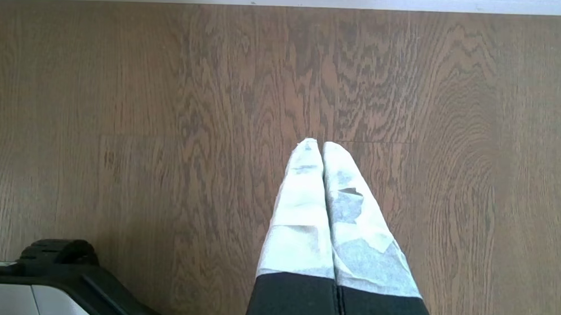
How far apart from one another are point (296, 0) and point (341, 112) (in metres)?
0.197

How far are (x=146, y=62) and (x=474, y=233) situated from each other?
62.1cm

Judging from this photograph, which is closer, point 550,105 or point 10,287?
point 10,287

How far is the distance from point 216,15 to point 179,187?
0.295 m

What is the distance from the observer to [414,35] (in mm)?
612

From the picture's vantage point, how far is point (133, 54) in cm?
61.8

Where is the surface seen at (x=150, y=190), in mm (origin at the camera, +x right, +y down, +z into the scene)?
(-216, 55, 604)

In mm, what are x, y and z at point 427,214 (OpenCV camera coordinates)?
(246, 95, 600)

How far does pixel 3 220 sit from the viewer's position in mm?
603

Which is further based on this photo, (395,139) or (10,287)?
(395,139)

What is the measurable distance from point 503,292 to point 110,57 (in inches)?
30.41

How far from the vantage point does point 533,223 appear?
1.966 feet

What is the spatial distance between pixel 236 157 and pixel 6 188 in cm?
38.7

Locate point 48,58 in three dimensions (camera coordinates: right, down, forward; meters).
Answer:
(-0.389, -0.166, 0.619)

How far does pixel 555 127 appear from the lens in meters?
0.604

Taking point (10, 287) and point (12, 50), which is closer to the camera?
point (10, 287)

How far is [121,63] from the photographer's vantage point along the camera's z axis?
24.29 inches

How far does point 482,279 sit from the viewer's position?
0.596 m

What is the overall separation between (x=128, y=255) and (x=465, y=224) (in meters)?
0.565

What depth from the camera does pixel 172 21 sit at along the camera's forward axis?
62.0cm

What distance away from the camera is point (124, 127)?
61.1 cm
